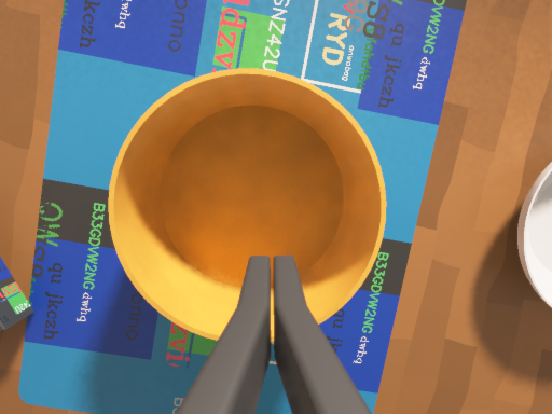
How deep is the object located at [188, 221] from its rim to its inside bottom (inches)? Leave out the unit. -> 2.4
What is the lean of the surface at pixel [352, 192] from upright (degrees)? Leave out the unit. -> 2
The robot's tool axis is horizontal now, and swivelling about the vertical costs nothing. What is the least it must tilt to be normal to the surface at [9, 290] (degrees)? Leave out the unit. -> 0
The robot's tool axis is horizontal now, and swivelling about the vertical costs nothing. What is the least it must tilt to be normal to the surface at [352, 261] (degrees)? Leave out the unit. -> 1
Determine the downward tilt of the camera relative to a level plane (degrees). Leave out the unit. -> 83
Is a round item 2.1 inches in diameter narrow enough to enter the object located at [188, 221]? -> Yes.
